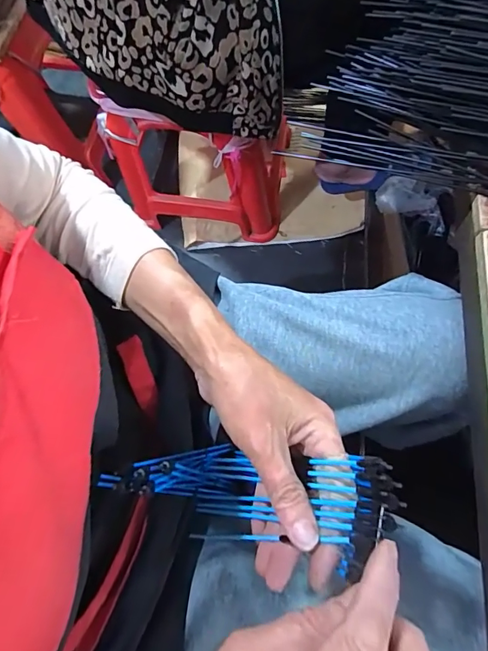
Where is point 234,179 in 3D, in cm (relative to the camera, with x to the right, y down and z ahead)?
(-1.6, -32.5, 89.0)

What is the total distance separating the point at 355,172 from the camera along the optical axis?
0.910 m

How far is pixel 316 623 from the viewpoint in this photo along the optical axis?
0.725 ft

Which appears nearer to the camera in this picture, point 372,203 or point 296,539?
point 296,539

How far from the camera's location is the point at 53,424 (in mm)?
235

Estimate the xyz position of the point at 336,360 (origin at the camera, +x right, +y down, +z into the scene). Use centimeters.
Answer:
(8.5, 2.3, 40.3)

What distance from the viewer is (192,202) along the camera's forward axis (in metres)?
1.015

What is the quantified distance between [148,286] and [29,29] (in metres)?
0.797

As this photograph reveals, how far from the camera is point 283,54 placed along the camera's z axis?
0.583m

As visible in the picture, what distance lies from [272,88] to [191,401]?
47.2cm

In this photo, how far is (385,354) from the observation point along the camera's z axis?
384 millimetres

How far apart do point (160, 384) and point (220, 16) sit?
47.4cm

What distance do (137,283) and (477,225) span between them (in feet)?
0.910

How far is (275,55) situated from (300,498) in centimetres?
56.7

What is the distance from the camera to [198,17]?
508 millimetres

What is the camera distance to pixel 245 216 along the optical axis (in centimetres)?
104.4

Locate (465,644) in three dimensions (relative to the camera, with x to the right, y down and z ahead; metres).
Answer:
(0.156, 0.212, 0.344)

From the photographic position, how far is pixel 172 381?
16.93 inches

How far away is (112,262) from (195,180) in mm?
915
